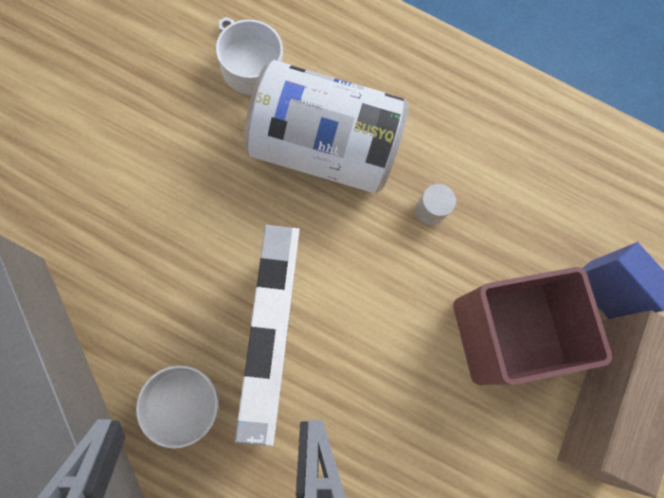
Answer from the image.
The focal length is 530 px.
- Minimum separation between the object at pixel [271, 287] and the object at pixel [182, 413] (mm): 20
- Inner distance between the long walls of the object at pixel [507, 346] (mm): 62
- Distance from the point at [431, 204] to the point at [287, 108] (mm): 132
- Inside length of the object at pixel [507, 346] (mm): 71
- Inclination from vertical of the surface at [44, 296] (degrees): 0
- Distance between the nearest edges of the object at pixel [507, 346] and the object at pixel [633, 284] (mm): 25
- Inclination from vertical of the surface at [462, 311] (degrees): 0
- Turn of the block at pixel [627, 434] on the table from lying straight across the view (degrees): 65
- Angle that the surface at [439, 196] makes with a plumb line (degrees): 90
